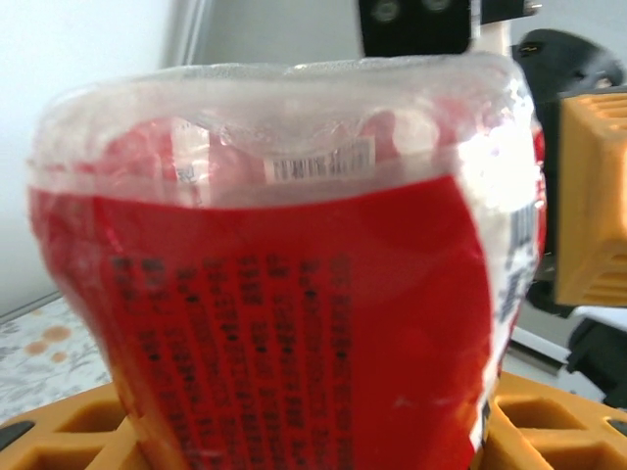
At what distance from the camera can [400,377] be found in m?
0.05

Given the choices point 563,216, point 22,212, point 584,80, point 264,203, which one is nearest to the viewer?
point 264,203

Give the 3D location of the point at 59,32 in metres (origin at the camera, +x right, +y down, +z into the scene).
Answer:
(-0.374, -0.303, 0.571)

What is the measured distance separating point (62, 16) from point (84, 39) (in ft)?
0.16

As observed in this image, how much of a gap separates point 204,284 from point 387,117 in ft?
0.11

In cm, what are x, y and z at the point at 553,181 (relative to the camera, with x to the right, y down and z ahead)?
(8.0, -1.8, 12.6)

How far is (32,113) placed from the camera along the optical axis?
586 mm

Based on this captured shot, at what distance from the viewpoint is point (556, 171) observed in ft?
0.41

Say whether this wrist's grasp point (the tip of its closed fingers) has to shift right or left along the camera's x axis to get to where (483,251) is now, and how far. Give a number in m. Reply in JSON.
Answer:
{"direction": "right", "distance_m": 0.021}

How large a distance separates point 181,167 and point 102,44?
74.9 cm

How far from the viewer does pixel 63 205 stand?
0.05 m

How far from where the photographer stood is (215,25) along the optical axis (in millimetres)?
793

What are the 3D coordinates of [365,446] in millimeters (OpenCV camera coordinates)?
(8, 31, 56)

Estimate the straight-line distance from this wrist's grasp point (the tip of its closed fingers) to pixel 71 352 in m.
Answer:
0.68

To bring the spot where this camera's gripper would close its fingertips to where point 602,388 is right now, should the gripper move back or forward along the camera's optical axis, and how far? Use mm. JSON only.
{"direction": "forward", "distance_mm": 322}

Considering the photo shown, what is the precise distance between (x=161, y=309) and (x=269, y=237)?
18 millimetres

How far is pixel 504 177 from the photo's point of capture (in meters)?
0.05

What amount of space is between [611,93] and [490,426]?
0.10 meters

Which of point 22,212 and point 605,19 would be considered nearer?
point 605,19

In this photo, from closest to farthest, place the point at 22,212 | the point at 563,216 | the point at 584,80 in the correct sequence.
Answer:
the point at 563,216, the point at 584,80, the point at 22,212

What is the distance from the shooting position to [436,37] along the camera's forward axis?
0.14 meters

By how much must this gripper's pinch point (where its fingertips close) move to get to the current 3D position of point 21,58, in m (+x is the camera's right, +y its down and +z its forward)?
(-0.408, -0.284, 0.445)

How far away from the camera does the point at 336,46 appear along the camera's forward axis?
0.73 meters

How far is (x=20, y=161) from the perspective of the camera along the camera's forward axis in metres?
0.60

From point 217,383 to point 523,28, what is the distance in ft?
2.42

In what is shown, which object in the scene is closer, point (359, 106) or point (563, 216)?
point (359, 106)
